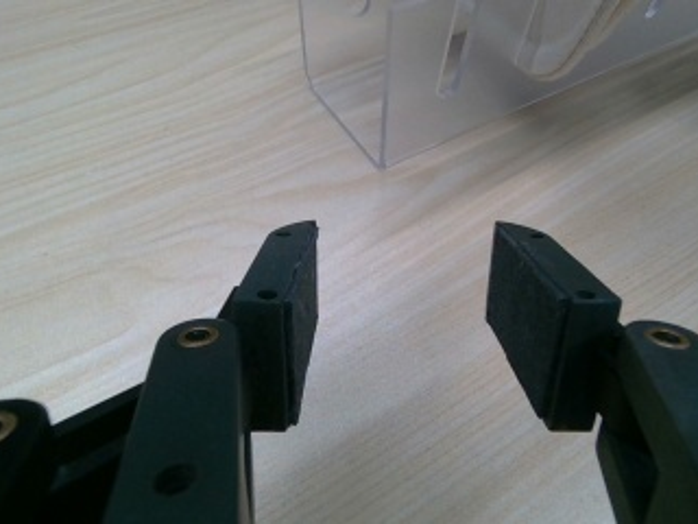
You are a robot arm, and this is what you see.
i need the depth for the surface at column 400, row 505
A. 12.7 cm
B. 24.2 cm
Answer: A
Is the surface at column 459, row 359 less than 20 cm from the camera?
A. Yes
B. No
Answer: A
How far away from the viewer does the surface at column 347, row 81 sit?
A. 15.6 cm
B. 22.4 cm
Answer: B
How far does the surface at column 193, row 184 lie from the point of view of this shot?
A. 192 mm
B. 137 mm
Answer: A
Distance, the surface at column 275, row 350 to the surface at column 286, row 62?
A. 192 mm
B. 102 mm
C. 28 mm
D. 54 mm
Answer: A
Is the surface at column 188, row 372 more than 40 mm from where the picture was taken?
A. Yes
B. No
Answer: A
